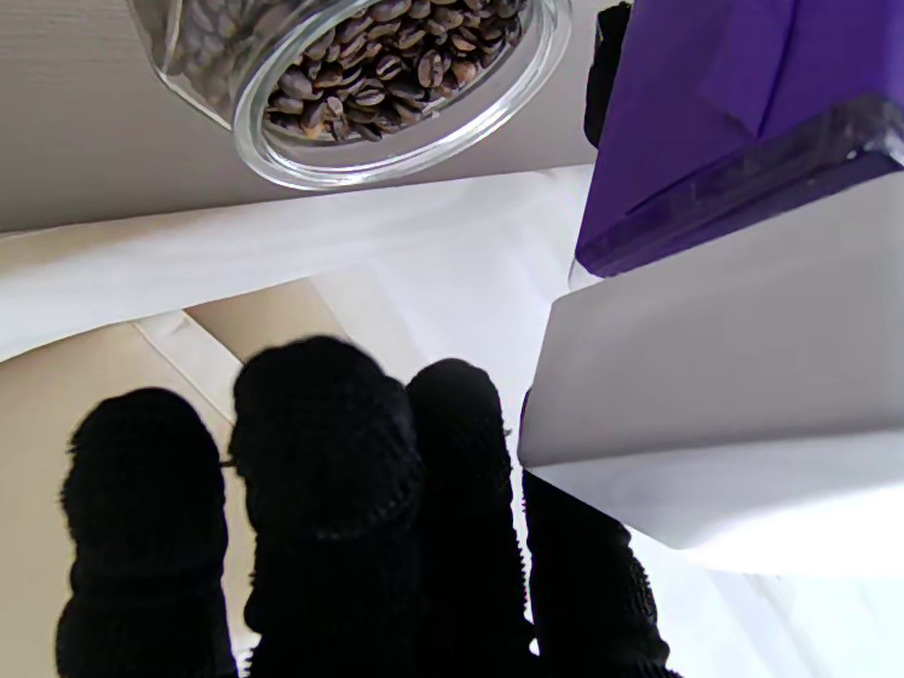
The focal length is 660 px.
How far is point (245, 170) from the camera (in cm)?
45.1
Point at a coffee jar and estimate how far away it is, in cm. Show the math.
Pixel: (357, 80)
Opposite edges: (170, 87), (540, 87)
Size in pixels = 540 - 170 = 370 px
Real size: about 10.5 cm
Depth = focal length * real size / size in pixels = 660 * 10.5 / 370 = 18.7 cm
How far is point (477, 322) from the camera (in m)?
0.541
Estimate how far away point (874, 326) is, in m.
0.067
